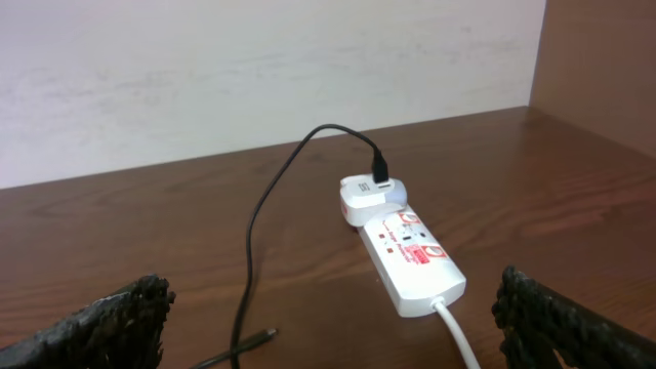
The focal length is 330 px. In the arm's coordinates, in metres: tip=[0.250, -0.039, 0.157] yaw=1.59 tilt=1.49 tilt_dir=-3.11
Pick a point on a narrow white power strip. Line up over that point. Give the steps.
Narrow white power strip: at (404, 255)
Where the gripper would land: below the image
Gap right in the image ≈ 0.055 m
Gap up in the image ≈ 0.170 m
Image right, in the arm's axes = (cos(yaw), sin(yaw)) = (cos(1.59), sin(1.59)) = (-0.019, 1.000)
Image up, in the arm's axes = (-sin(yaw), cos(yaw)) = (-1.000, -0.019)
Move = gap right * image right + gap up * image up = 0.055 * (-0.019, 1.000) + 0.170 * (-1.000, -0.019) = (-0.171, 0.052) m
New position = tip + move = (0.250, -0.039) + (-0.171, 0.052) = (0.079, 0.013) m
Length of the move = sqrt((-0.171)^2 + 0.052^2) = 0.179 m
Lined up already (within 0.02 m)? 0.179 >= 0.02, so no
